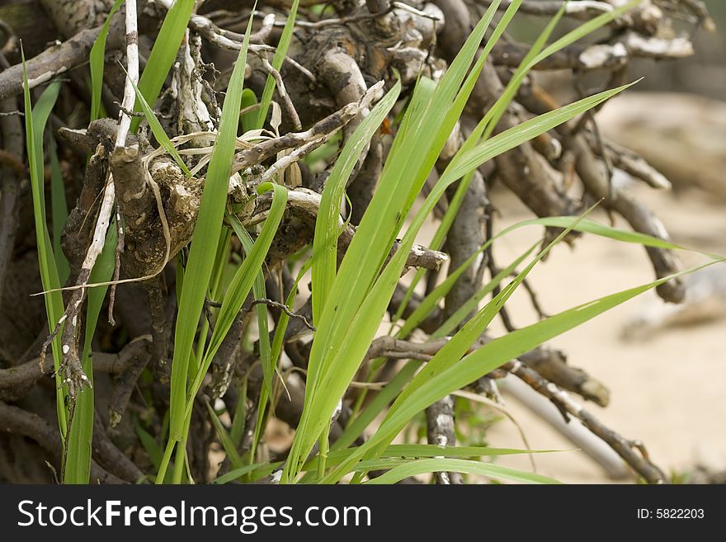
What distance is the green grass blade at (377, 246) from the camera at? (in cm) The depth is 84 cm.
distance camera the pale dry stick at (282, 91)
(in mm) The camera is 940 mm from the pale dry stick at (282, 91).
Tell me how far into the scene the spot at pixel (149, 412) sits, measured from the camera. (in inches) Estimated at 50 in.
